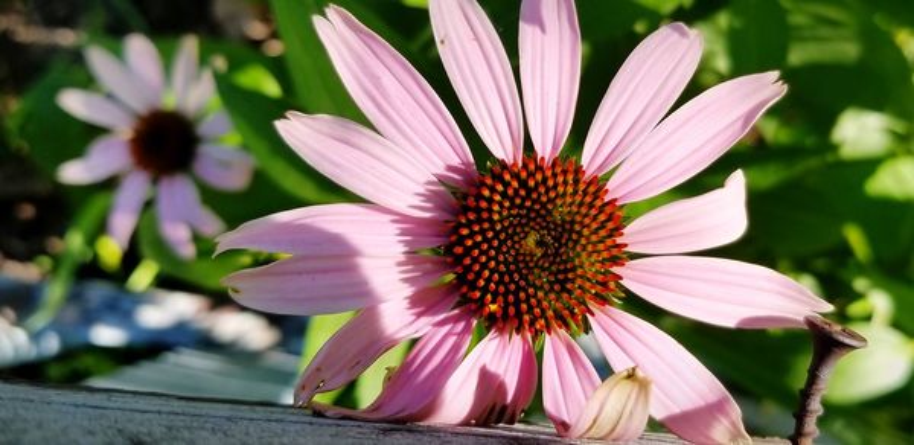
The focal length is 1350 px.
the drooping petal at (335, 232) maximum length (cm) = 4.3
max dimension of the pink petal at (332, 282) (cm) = 4.1
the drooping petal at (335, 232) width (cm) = 0.9
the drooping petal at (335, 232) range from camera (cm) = 25.7
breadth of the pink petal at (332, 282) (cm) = 1.0
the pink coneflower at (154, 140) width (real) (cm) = 7.1
